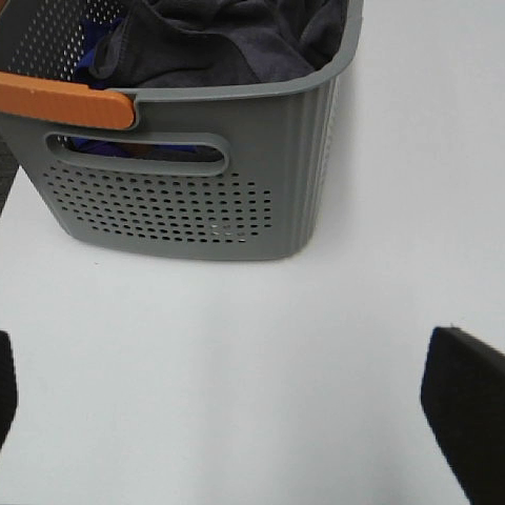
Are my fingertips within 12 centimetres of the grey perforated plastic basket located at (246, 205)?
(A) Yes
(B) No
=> (B) No
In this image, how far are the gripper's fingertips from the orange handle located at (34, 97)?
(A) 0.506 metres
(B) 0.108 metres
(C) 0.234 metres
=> (C) 0.234 metres
